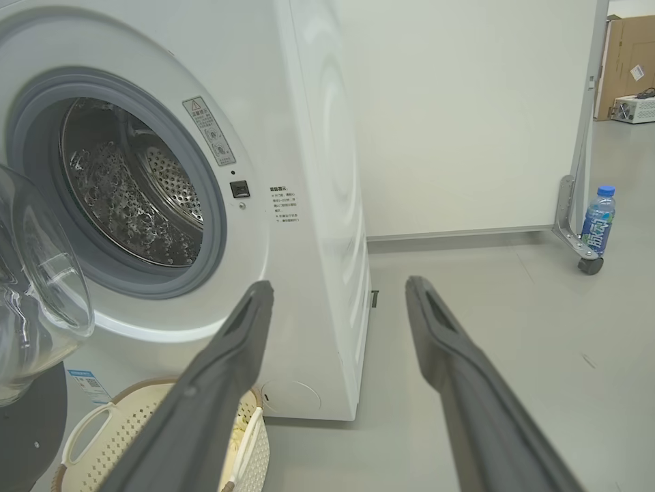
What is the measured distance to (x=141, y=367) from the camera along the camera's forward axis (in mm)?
621

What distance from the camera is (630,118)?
7.026 feet

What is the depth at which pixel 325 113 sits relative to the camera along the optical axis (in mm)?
465

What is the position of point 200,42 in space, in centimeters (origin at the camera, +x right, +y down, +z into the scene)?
(-12.6, -20.2, 33.6)

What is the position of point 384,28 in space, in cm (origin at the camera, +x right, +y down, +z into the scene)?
(14.2, -54.5, 83.5)

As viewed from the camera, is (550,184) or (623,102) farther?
(623,102)

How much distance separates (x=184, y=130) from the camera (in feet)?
1.31

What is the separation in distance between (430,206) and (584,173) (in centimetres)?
43.3

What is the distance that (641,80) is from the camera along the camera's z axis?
2202 mm

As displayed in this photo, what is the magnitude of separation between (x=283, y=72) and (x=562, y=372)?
712 mm

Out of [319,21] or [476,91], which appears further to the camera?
[476,91]

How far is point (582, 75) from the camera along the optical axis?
81.1 centimetres

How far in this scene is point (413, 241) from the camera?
1.19 meters

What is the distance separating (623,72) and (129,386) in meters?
3.20

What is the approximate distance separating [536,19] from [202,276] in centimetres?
94.1

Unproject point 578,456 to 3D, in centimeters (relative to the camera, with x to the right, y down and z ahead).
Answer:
(38.5, 32.4, 49.6)

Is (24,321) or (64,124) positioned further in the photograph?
(64,124)

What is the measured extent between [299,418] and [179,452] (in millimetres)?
650

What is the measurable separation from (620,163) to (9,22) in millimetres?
2106

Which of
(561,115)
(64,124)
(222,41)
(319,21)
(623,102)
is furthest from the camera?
(623,102)

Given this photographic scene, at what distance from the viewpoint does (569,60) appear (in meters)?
0.80

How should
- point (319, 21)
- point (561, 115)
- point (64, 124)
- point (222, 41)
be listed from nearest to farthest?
point (222, 41), point (319, 21), point (64, 124), point (561, 115)

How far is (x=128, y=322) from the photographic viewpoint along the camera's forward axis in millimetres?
590
